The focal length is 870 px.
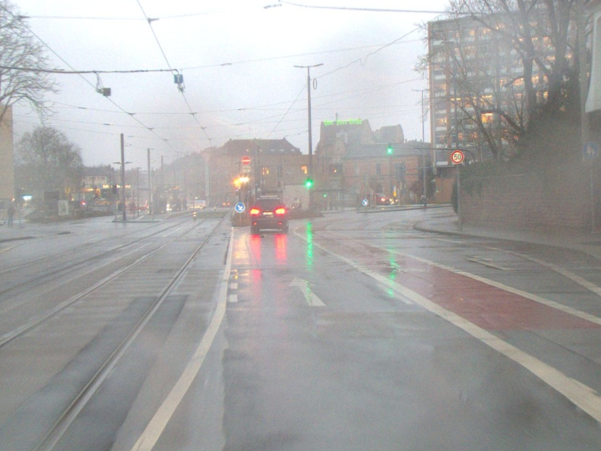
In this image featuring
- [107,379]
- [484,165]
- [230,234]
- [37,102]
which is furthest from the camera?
[230,234]

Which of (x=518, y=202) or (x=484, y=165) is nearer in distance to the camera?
(x=518, y=202)

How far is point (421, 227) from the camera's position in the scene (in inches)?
1620

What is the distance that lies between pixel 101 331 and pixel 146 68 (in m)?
22.0

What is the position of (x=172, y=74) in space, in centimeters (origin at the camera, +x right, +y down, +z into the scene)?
(-463, -521, 3147)

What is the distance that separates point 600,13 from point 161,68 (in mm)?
15960

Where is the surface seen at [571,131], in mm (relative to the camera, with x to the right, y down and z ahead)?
(12230, -4059, 38817)

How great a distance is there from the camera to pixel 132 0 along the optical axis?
30623 mm

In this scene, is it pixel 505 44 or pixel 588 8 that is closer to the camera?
pixel 588 8

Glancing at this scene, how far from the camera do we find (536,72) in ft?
130

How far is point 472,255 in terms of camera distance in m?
40.8

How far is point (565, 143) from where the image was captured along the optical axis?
3771 cm

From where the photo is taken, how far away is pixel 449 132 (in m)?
40.8

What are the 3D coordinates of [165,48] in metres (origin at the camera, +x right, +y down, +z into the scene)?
(-4.89, -6.08, 31.37)

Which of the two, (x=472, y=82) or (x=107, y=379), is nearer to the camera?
(x=107, y=379)

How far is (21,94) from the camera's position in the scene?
146 ft

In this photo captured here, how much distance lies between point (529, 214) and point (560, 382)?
33.8m

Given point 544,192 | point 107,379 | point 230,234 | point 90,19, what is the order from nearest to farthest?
1. point 107,379
2. point 90,19
3. point 544,192
4. point 230,234

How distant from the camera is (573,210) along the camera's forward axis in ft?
106

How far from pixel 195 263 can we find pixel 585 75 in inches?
1122

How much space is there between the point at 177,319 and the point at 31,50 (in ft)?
109

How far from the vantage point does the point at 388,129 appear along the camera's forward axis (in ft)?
135

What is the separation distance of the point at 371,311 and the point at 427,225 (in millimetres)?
29698
